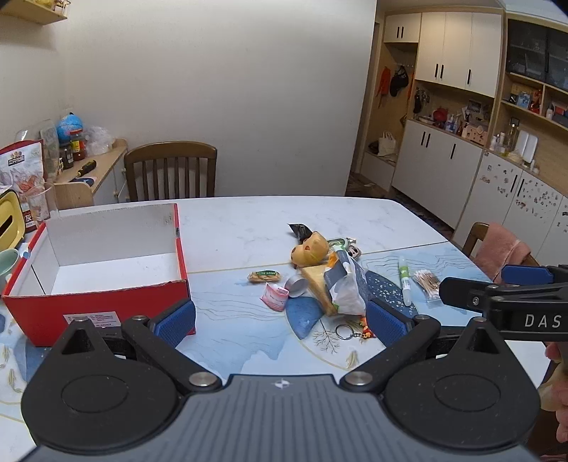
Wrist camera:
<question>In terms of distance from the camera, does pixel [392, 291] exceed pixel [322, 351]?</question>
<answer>yes</answer>
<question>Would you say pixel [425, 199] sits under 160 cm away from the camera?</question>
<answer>no</answer>
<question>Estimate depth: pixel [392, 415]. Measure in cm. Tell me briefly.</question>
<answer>The distance from the camera to pixel [392, 415] is 4.4 cm.</answer>
